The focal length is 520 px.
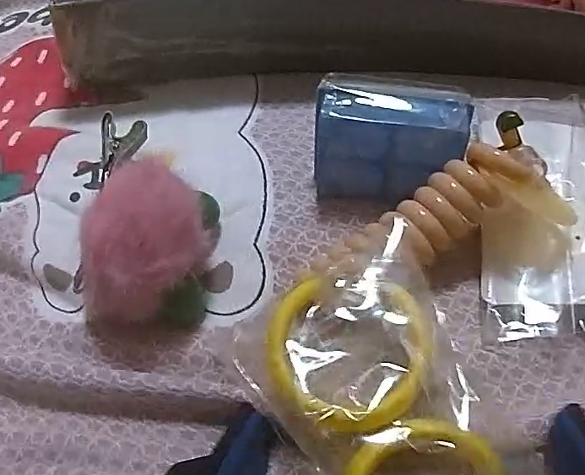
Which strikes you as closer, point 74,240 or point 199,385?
point 199,385

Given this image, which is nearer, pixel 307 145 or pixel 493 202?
pixel 493 202

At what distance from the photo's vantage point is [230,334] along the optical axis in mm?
130

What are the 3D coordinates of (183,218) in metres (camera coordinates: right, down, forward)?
(-0.026, -0.005, 0.124)

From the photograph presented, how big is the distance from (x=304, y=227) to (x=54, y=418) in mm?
86

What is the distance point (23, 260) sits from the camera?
140mm

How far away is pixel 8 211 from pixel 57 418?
7.0 cm

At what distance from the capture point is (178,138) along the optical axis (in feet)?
0.563

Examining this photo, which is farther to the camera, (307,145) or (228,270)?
(307,145)

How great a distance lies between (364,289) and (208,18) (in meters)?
0.116

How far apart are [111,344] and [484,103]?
155 millimetres

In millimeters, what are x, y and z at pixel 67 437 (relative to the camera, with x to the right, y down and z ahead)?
(-58, 46, 113)

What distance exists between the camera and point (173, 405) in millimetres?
118

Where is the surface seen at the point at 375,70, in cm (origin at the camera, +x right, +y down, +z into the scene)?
(3.0, -6.6, 19.6)

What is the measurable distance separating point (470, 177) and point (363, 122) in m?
0.032

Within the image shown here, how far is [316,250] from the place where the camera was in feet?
0.473

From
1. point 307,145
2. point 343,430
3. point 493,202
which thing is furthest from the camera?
point 307,145

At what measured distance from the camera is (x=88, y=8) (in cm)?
16.3

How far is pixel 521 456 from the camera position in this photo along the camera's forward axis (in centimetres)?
10.7

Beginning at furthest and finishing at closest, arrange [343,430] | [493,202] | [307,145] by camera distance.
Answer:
[307,145], [493,202], [343,430]

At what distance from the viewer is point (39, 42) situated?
21.6 centimetres

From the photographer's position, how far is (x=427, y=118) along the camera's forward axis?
13.3cm

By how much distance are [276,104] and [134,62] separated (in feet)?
0.193
